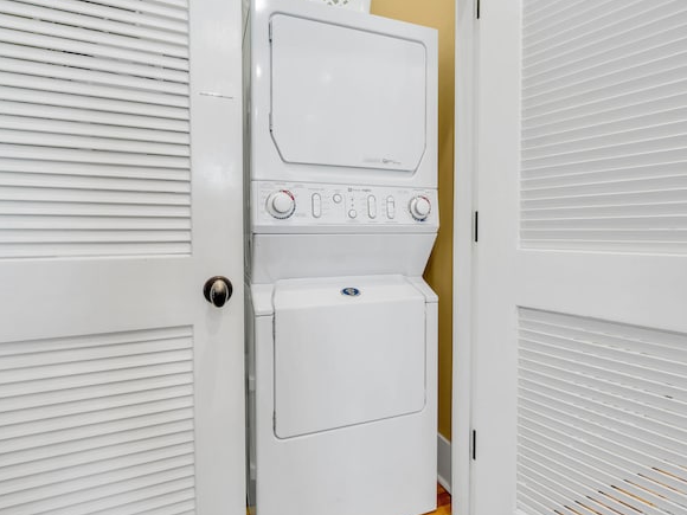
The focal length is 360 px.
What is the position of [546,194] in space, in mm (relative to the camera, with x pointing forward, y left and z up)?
(998, -563, 175)

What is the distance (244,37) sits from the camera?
1.25m

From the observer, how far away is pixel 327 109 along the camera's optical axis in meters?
1.12

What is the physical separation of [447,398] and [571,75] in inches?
46.7

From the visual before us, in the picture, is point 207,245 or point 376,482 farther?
point 376,482

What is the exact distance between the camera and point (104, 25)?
0.77m

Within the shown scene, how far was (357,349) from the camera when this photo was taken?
1.16m

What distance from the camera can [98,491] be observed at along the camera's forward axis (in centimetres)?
80

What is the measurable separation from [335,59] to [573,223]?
84cm

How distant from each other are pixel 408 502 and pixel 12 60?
64.7 inches

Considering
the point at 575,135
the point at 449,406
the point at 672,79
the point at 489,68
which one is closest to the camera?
the point at 672,79

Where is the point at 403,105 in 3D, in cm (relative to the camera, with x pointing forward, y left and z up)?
(122, -20, 52)

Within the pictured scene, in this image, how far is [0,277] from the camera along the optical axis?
712 mm

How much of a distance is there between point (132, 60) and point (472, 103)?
0.99 m

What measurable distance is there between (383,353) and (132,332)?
0.75m

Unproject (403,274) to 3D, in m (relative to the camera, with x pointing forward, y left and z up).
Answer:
(1.33, -0.22, -0.06)

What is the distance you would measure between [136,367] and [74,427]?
0.57 feet

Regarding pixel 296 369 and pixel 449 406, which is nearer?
pixel 296 369

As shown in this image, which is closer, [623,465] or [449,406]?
[623,465]

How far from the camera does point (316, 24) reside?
3.59 ft

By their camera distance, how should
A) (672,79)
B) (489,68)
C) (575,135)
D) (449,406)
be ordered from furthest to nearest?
1. (449,406)
2. (489,68)
3. (575,135)
4. (672,79)

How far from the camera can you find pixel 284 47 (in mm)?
1054

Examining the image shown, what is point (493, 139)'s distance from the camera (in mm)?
1108
